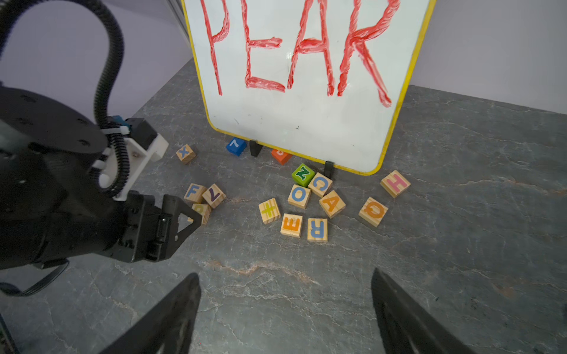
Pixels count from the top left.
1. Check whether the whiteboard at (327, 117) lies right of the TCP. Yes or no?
Yes
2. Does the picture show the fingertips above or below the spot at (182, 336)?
In the picture, the fingertips are above the spot at (182, 336).
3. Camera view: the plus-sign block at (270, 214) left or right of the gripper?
To reach the plus-sign block at (270, 214), the hand has to go left.
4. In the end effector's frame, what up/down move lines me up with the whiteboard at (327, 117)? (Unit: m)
The up/down move of the end effector in its own frame that lines it up with the whiteboard at (327, 117) is 0.024 metres up.
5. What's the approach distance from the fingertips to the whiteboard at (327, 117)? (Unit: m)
The whiteboard at (327, 117) lies ahead of the gripper tips, along the gripper axis, by 0.240 metres.
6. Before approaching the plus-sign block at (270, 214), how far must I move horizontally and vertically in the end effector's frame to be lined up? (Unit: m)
To center the plus-sign block at (270, 214) on the tool axis, the gripper moves 0.025 metres left and 0.112 metres down.
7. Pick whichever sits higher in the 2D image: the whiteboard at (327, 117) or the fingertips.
The whiteboard at (327, 117) is higher in the 2D image.
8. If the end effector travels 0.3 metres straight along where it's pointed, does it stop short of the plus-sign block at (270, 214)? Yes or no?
No
